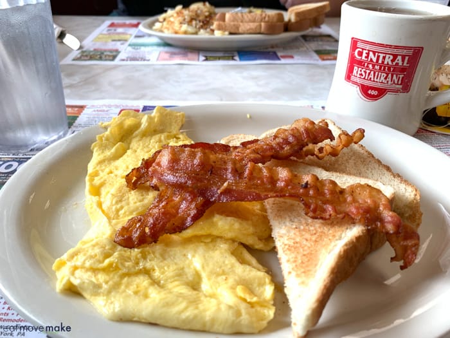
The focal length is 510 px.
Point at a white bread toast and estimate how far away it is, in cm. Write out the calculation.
Position in the image: (317, 248)
Opposite edges: (303, 336), (328, 172)
Apparent size = √((328 - 303)² + (336 - 172)²) = 166 px
Physical size ≈ 9.8 cm
Distance from the camera = focal length × physical size / apparent size = 510 × 9.8 / 166 = 30.1 cm
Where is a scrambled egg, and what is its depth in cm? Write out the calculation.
Position in the image: (169, 263)
Opposite edges: (90, 163), (246, 331)
Apparent size = √((246 - 90)² + (331 - 163)²) = 229 px
Physical size ≈ 13.7 cm
Distance from the camera = focal length × physical size / apparent size = 510 × 13.7 / 229 = 30.5 cm
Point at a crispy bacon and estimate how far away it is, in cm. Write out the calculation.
Position in the image: (256, 183)
Opposite edges: (127, 181), (387, 199)
Apparent size = √((387 - 127)² + (199 - 181)²) = 261 px
Physical size ≈ 16.5 cm
Distance from the camera = focal length × physical size / apparent size = 510 × 16.5 / 261 = 32.2 cm
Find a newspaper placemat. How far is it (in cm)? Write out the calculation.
Position in the image: (163, 53)
Opposite edges: (63, 59), (337, 51)
Apparent size = √((337 - 63)² + (59 - 51)²) = 274 px
Physical size ≈ 35.5 cm
Distance from the camera = focal length × physical size / apparent size = 510 × 35.5 / 274 = 66.1 cm
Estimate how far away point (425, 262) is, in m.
0.313
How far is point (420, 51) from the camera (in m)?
0.388
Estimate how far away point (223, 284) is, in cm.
29.6
